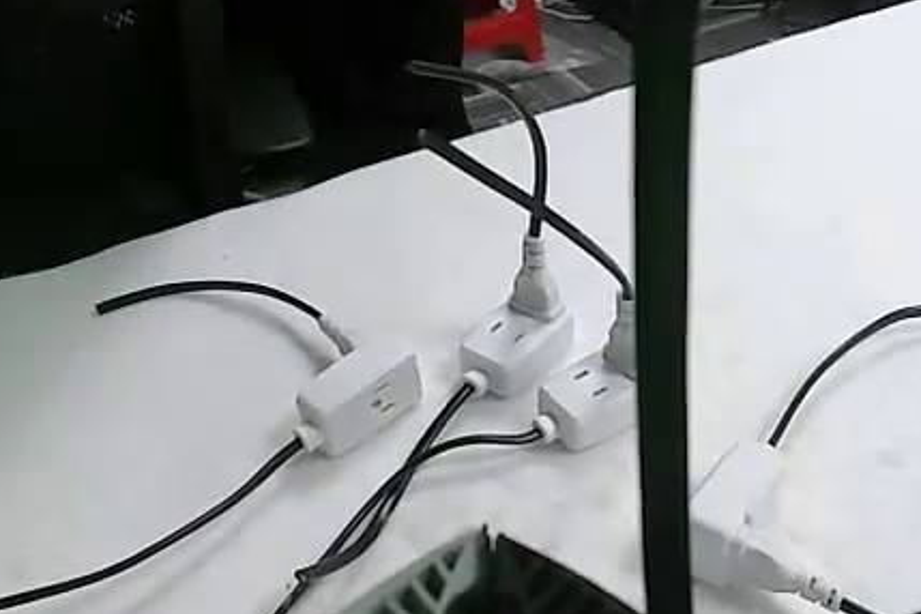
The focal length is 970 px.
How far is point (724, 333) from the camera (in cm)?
40.4
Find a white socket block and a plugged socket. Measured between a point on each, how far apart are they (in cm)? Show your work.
White socket block: at (366, 391), depth: about 35.0 cm
Plugged socket: at (589, 400), depth: about 34.9 cm
Difference across the image: about 8.0 cm
Depth difference = 35.0 - 34.9 = 0.1 cm
Straight-line distance = sqrt(difference across the image^2 + depth difference^2) = sqrt(8.0^2 + 0.1^2) = 8.0 cm
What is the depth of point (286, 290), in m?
0.41
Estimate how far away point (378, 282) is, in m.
0.41
